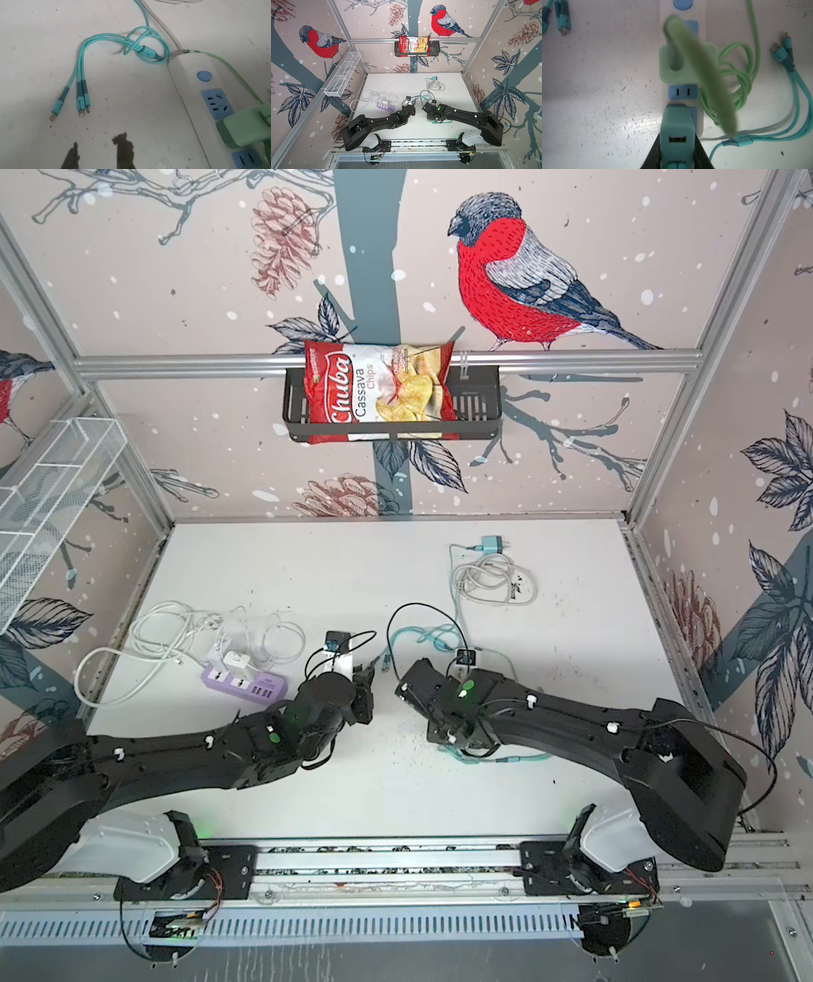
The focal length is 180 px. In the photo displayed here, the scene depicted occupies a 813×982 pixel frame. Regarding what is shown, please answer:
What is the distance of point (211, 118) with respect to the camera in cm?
23.9

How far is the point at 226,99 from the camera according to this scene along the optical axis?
25.6 centimetres

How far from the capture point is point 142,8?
1.071ft

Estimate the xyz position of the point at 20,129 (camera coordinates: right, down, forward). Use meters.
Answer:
(-0.118, 0.044, 0.177)

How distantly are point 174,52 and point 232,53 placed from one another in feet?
0.387

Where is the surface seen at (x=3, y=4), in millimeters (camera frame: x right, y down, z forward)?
(-194, -109, 221)

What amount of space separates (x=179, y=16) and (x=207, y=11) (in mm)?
78

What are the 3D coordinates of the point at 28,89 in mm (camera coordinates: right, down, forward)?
(-123, 7, 193)

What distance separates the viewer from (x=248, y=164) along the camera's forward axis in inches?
9.07

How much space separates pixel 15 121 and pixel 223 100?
24.0cm

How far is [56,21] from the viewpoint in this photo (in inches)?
9.64

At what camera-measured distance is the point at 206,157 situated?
0.821 feet

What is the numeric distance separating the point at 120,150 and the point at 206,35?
1.027ft

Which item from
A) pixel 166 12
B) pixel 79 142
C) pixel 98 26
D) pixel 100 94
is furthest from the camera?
pixel 166 12

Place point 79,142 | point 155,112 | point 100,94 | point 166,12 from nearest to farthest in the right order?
point 79,142, point 100,94, point 155,112, point 166,12

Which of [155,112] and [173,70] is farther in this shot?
[173,70]

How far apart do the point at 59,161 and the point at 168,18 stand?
0.279 metres

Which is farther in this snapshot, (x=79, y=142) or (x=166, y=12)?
(x=166, y=12)

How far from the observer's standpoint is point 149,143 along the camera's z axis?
0.229 metres

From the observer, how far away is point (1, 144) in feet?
0.543

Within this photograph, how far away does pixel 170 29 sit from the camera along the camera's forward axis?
328mm

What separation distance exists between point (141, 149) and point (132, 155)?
0.041ft

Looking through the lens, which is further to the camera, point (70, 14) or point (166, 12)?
point (166, 12)
